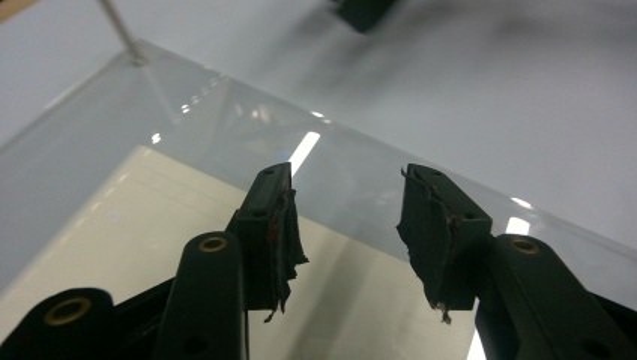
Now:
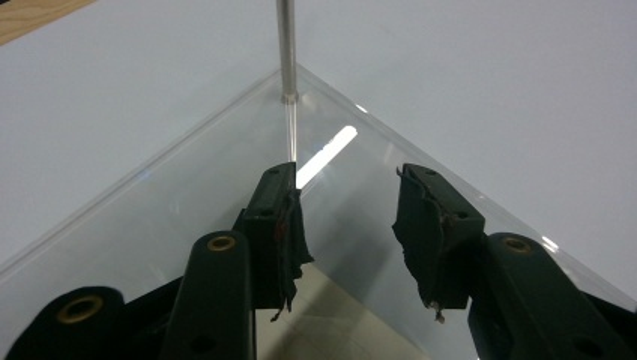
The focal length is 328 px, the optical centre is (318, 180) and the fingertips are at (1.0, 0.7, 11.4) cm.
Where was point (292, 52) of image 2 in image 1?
[128, 28]
